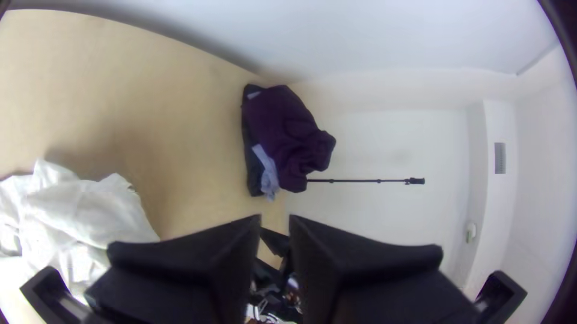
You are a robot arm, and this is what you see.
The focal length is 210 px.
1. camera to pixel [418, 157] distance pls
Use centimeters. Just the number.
139.0
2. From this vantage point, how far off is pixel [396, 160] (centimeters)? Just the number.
148.1
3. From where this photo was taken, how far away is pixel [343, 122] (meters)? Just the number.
1.680
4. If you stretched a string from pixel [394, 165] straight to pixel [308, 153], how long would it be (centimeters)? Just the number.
131.3
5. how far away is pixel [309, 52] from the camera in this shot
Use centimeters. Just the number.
63.8
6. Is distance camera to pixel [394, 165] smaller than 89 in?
yep
